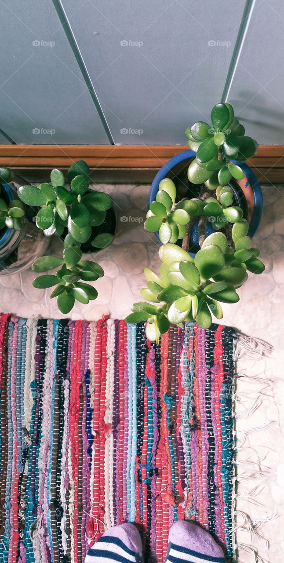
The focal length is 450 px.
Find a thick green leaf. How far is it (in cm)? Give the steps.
Location: (173, 254)
Opposite edges: (158, 251), (193, 259)
Apparent span = √((193 - 158)² + (259 - 251)²) = 36 px
True span ≈ 4.7 cm
Distance from the camera = focal length · true span / apparent span = 450 · 4.7 / 36 = 58.8 cm
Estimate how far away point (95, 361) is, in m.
0.894
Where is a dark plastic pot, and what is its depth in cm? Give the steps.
Location: (239, 188)
Opposite edges: (154, 177), (261, 207)
Apparent span = √((261 - 154)² + (207 - 177)²) = 111 px
True span ≈ 18.1 cm
Distance from the camera = focal length · true span / apparent span = 450 · 18.1 / 111 = 73.4 cm
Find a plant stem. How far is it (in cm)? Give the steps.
Location: (188, 233)
Opposite edges: (183, 249), (194, 215)
Apparent span = √((194 - 183)² + (249 - 215)²) = 36 px
True span ≈ 5.4 cm
Distance from the camera = focal length · true span / apparent span = 450 · 5.4 / 36 = 67.5 cm
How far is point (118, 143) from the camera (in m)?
0.836
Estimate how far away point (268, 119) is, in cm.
75.2
